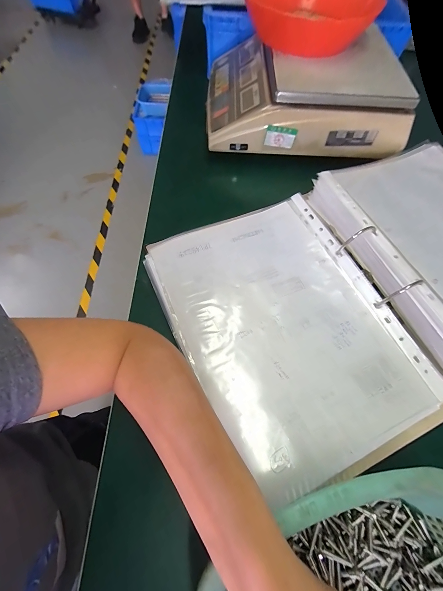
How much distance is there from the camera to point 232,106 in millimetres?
413

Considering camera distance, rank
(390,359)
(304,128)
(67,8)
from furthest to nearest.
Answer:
(67,8), (304,128), (390,359)

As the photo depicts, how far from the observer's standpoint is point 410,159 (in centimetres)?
38.7

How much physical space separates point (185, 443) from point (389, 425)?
0.669 ft

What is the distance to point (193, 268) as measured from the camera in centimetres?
32.3

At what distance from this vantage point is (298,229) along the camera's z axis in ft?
1.163

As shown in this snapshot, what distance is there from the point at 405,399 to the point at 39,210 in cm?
153.0

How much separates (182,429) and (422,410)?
24.2cm

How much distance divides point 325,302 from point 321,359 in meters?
0.070

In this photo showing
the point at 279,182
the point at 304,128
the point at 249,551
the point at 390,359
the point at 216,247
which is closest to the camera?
the point at 249,551

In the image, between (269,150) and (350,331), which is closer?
(350,331)

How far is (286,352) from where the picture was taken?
0.922ft

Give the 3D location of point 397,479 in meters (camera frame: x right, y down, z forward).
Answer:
(0.129, 0.135, 0.185)

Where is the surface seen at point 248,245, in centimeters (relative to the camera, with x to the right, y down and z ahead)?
(3.6, -6.7, 34.3)

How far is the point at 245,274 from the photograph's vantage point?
32.3 cm

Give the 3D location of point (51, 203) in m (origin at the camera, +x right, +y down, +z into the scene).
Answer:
(-0.818, -0.441, 1.217)

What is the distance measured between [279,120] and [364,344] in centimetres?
33.8

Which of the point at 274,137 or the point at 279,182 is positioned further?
the point at 279,182

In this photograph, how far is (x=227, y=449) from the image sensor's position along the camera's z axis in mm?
170

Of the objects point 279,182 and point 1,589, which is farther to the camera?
point 279,182

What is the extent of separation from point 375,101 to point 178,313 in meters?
0.404

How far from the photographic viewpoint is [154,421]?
0.628 ft

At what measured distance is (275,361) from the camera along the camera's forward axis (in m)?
0.275
